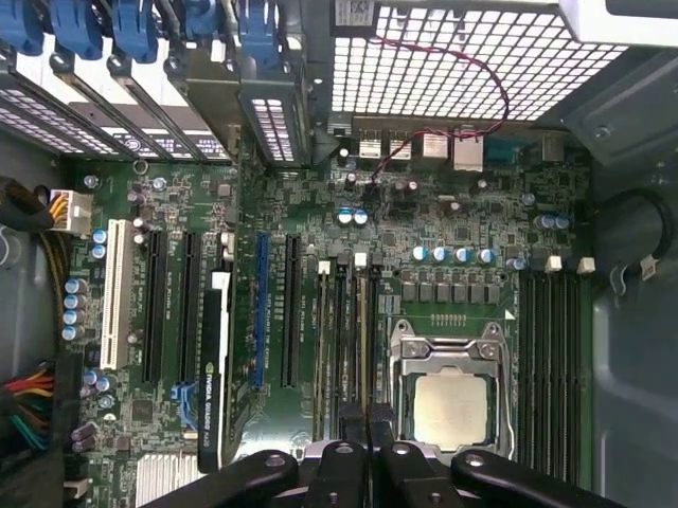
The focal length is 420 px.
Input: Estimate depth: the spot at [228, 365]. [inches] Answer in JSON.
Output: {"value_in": 7.2}
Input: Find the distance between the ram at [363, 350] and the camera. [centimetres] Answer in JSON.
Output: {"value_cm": 25.1}
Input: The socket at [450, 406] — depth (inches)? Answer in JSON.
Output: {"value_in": 9.7}
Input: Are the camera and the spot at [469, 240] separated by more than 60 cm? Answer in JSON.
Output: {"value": false}
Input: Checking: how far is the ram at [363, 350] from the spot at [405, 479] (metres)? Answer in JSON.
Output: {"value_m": 0.156}
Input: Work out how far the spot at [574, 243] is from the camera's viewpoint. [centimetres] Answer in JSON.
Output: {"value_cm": 26.2}
